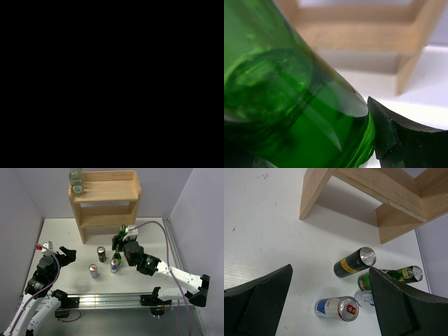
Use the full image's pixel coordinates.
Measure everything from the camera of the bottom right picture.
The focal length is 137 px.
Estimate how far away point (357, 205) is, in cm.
63.6
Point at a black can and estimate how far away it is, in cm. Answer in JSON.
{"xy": [355, 262], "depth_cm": 36.0}
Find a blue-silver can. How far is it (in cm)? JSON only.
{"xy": [337, 308], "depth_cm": 28.9}
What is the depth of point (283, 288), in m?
0.13
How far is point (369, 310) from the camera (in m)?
0.48
